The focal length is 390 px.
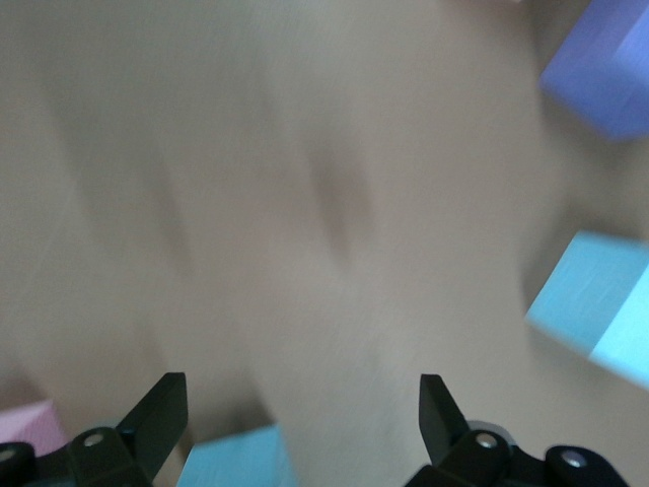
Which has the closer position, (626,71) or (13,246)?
(626,71)

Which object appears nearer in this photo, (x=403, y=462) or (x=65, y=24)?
(x=65, y=24)

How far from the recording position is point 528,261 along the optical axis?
0.822 feet

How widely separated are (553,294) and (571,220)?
0.049 metres

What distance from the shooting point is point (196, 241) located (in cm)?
23.3

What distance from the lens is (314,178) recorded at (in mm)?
232

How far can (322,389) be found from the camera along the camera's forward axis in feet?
0.835

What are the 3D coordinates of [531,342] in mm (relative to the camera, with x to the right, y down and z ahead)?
(136, 63, 260)

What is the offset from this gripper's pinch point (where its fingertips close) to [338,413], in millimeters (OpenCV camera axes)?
(17, 47, 94)

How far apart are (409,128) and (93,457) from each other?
8.28 inches

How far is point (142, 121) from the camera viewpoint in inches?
8.64

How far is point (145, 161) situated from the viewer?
0.223 m

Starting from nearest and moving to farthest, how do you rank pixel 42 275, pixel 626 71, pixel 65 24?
1. pixel 626 71
2. pixel 65 24
3. pixel 42 275

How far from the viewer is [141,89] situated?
0.217m

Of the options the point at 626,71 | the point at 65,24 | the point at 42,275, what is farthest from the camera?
the point at 42,275

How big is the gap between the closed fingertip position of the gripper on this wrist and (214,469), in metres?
0.103

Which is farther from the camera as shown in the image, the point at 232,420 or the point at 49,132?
the point at 232,420

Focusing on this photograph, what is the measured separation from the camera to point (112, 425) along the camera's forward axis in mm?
248

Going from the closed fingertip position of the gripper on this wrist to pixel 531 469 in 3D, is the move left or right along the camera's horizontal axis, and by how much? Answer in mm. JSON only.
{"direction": "right", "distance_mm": 63}

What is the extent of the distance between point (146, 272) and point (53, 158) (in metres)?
0.081

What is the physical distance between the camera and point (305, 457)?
0.859 feet

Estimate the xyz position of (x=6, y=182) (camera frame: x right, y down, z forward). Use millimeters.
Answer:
(-181, -37, 219)

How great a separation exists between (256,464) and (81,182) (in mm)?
189

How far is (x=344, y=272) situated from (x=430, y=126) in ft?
0.332

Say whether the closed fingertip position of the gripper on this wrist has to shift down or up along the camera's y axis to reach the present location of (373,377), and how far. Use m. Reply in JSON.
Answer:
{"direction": "down", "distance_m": 0.023}

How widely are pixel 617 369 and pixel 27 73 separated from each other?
407 millimetres

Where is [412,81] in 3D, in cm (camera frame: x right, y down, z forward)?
(4.9, -9.6, 22.7)
